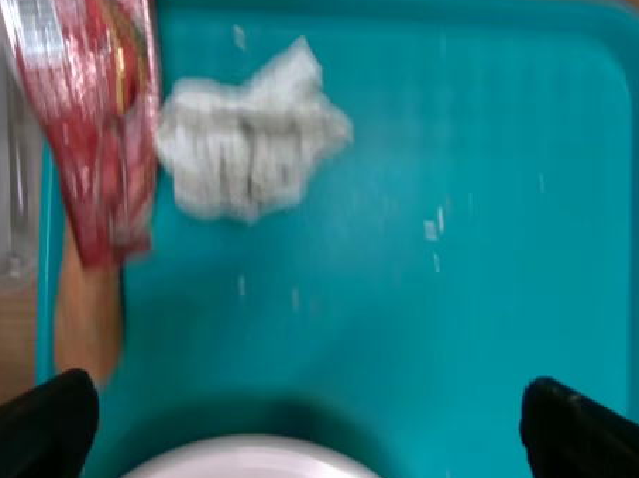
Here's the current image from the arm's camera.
Suppose the robot picks up the red wrapper, then the paper wad. Which way does its hand move between the picks, left or right?
a. right b. left
=> a.
Suppose a hand passes sideways just in front of the lens, blocking the paper wad later than the red wrapper. From which side, right or left, did it enter?
a. right b. left
=> b.
If this photo were printed on thin paper and viewed from the front, which side would the teal tray near x=495, y=191 be on, right or left?
a. left b. right
=> b.
